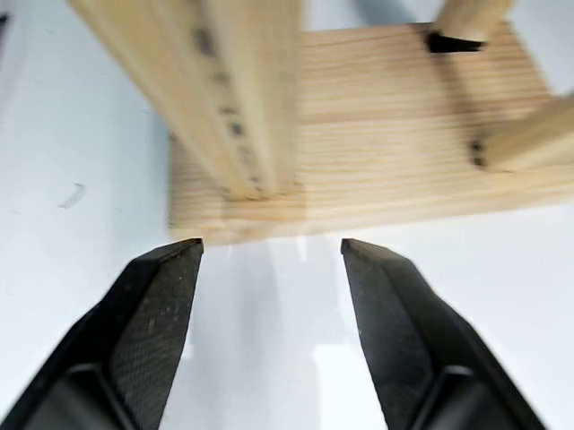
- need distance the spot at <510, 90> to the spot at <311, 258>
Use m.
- Looks like 0.16 metres.
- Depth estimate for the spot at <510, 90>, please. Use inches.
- I'd estimate 7 inches.
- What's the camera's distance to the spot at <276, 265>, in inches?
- Its depth is about 6 inches.
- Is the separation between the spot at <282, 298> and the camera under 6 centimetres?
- no
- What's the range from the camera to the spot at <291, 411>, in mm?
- Somewhere near 125 millimetres.
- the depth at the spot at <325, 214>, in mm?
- The camera is 140 millimetres from the spot at <325, 214>.
